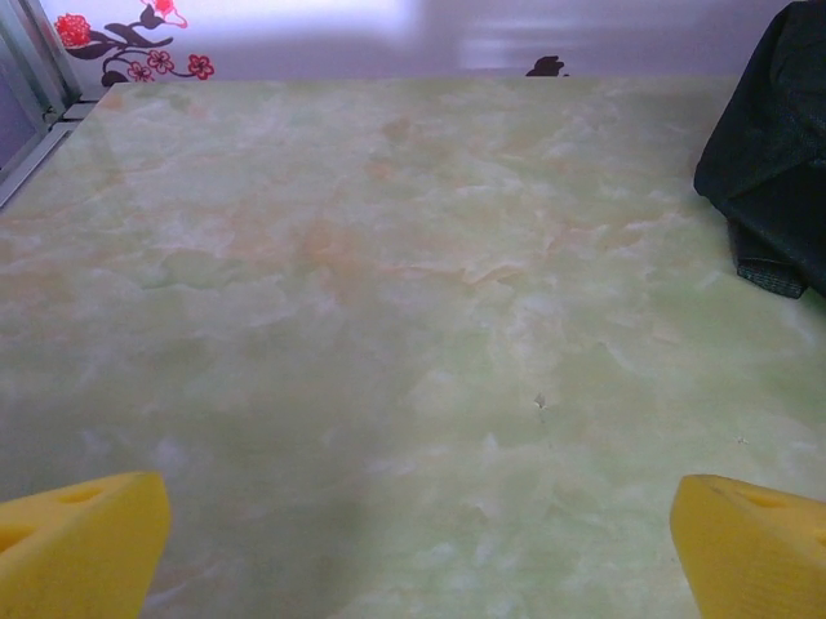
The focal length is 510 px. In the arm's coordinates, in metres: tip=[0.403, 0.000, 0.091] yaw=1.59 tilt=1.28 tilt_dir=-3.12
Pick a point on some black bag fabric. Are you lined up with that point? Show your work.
Black bag fabric: at (762, 168)
Going straight down, the gripper lands at: (417, 589)
Gap right in the image ~ 0.162 m
Gap up in the image ~ 0.173 m
Image right, in the arm's axes = (cos(yaw), sin(yaw)) = (cos(1.59), sin(1.59)) = (-0.019, 1.000)
Image up, in the arm's axes = (-sin(yaw), cos(yaw)) = (-1.000, -0.019)
Move = gap right * image right + gap up * image up = 0.162 * (-0.019, 1.000) + 0.173 * (-1.000, -0.019) = (-0.176, 0.159) m
Target = tip + move = (0.403, 0.000) + (-0.176, 0.159) = (0.227, 0.159) m
Distance to move = sqrt((-0.176)**2 + 0.159**2) = 0.237 m
Lined up (within 0.02 m)? 0.237 >= 0.02, so no
